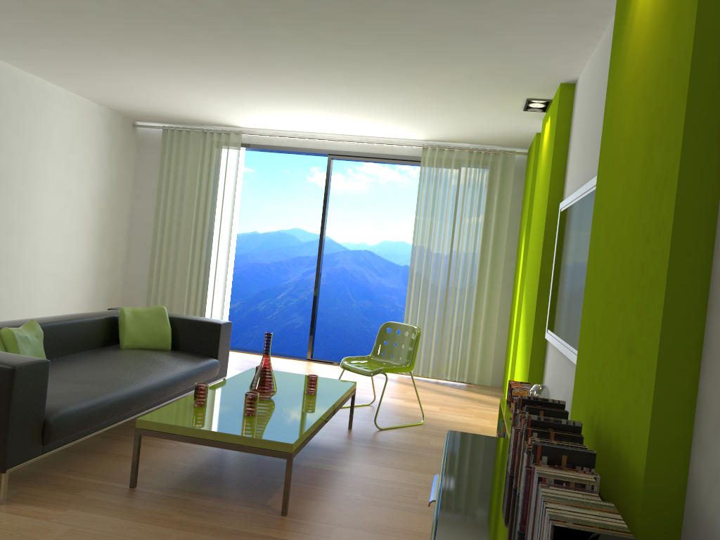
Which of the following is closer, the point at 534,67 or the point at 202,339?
the point at 534,67

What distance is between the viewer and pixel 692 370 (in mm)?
1556

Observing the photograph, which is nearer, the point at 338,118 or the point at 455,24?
the point at 455,24

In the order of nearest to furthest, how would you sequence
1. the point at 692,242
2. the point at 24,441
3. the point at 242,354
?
the point at 692,242, the point at 24,441, the point at 242,354

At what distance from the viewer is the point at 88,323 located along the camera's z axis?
4.52 metres

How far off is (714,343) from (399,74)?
3560 millimetres

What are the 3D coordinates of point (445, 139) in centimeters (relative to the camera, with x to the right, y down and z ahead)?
(92, -141, 674)

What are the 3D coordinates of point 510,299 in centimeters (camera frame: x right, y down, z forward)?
(167, 32, 689)

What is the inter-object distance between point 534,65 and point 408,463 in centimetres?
270

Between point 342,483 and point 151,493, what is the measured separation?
3.32ft

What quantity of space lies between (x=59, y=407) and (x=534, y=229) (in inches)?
148

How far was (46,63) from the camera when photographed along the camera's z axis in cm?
534

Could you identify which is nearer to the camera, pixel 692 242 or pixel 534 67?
pixel 692 242

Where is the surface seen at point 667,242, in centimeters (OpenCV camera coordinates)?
(79, -7, 159)

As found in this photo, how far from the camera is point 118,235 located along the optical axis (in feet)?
24.5

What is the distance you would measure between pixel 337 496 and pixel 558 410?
5.10 ft

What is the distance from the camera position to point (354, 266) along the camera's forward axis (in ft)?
44.1

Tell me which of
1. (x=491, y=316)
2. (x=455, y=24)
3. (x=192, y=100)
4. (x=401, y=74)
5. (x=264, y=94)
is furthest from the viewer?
(x=491, y=316)

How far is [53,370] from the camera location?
3806 mm

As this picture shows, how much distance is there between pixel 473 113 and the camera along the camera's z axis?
18.1 feet

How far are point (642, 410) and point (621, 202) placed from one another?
0.79 m

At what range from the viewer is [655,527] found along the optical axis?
1571 millimetres

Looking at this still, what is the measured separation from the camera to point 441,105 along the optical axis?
5.36m
